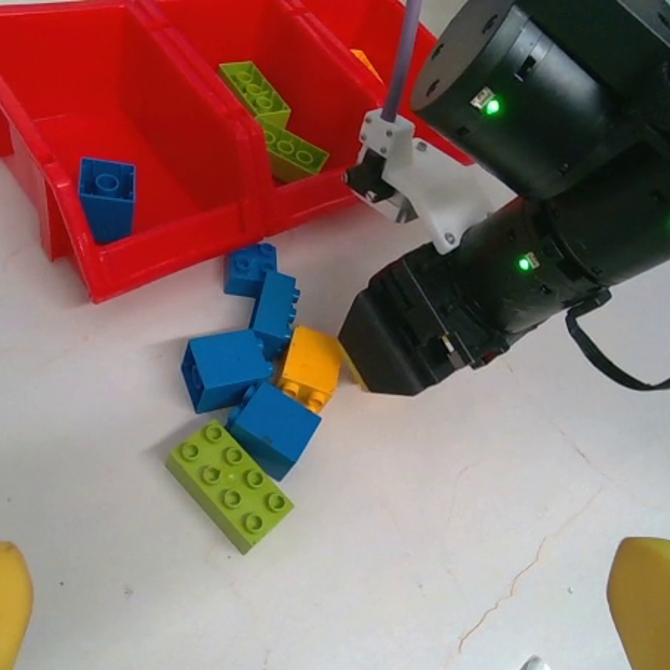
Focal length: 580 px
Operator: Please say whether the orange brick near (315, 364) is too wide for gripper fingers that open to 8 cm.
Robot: no
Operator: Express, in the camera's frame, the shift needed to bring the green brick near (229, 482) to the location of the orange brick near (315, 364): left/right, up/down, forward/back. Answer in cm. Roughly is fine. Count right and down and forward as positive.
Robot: +4, -6, +4
